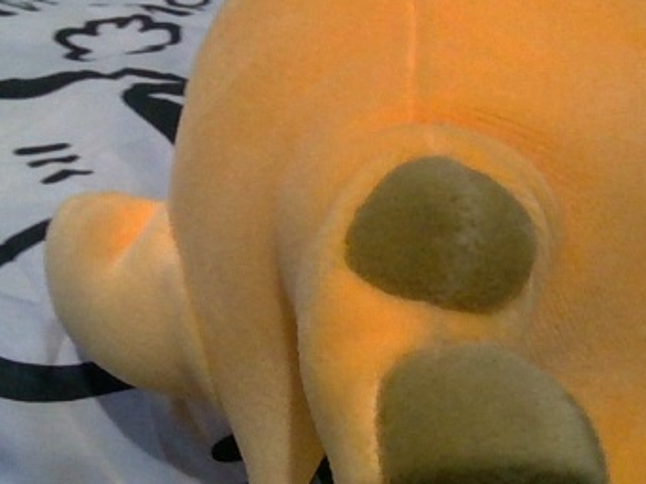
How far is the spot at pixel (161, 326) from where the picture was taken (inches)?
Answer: It's roughly 5.4 in from the lens.
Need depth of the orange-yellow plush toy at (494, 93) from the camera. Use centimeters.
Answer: Close to 10.2 cm.
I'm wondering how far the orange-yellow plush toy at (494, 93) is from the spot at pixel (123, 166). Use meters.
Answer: approx 0.193 m
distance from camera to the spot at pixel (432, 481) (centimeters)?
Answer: The spot at pixel (432, 481) sits about 6.2 cm away.
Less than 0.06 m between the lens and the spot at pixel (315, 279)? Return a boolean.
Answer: False
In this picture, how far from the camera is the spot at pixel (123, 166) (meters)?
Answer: The camera is 0.270 m from the spot at pixel (123, 166).
